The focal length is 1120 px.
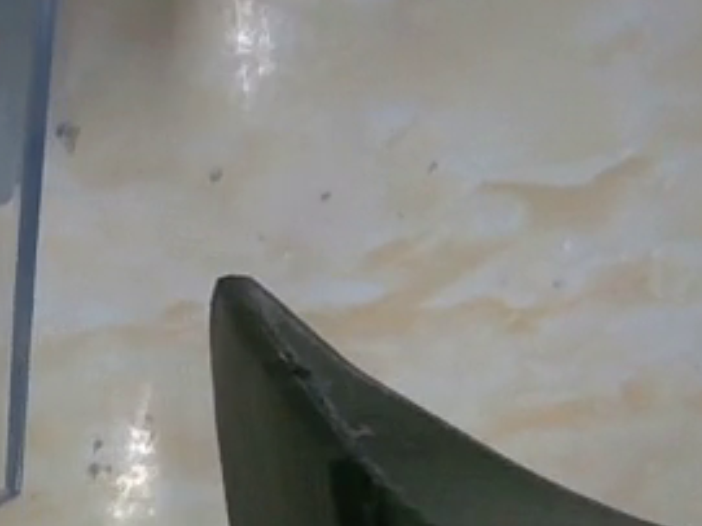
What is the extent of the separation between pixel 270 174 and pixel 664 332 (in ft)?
0.28

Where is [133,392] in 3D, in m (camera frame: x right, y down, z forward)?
(-0.042, 0.025, 0.217)

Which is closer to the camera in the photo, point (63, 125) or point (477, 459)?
point (477, 459)

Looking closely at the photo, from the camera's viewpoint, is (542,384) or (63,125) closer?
(63,125)

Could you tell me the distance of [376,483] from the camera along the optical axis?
86 mm

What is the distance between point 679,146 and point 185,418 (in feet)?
0.34

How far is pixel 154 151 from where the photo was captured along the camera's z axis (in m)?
0.18

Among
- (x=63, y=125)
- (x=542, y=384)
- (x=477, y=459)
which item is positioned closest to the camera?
(x=477, y=459)

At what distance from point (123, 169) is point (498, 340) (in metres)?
0.08

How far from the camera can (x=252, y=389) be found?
0.390 feet

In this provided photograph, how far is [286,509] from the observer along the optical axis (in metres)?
0.10

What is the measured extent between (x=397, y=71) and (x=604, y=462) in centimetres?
11.2

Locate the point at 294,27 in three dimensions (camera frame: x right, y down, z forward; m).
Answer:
(-0.009, -0.036, 0.171)

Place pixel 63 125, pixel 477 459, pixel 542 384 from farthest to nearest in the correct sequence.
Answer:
1. pixel 542 384
2. pixel 63 125
3. pixel 477 459

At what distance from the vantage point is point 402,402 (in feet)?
0.35

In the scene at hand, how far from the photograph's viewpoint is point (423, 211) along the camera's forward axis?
7.87 inches

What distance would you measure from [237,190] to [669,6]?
7.2cm

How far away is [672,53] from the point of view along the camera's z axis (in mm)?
188

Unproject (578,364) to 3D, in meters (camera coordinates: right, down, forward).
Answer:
(0.041, 0.018, 0.233)

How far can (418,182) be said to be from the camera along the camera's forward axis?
0.20 m

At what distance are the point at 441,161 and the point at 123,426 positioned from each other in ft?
0.27

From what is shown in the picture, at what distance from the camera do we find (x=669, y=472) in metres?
0.26
